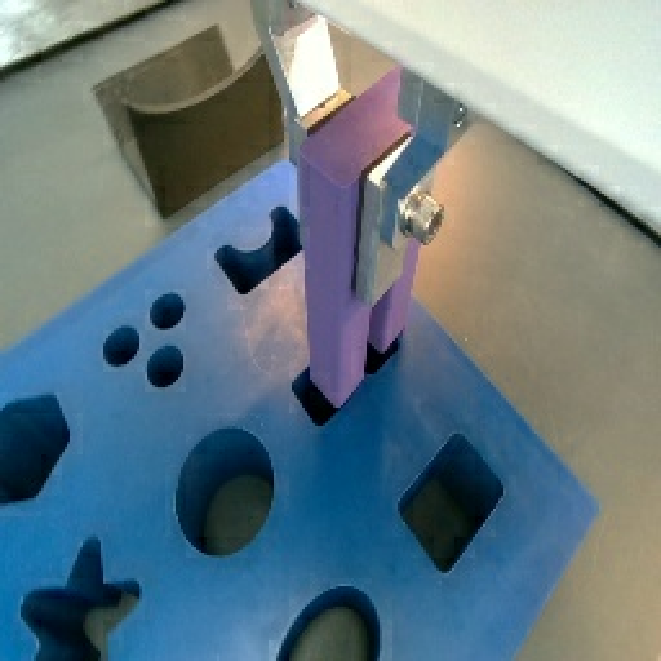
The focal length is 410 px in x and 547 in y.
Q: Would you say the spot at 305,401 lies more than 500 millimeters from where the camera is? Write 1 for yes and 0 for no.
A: 0
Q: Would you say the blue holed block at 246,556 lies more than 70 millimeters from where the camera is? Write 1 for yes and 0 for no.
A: 1
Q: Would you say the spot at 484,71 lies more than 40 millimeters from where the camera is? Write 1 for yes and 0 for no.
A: 1
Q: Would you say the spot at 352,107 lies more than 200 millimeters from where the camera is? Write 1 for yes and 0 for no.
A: 0
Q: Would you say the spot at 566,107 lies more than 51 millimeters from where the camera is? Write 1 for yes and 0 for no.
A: 1
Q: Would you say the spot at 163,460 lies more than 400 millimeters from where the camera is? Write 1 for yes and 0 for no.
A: 0
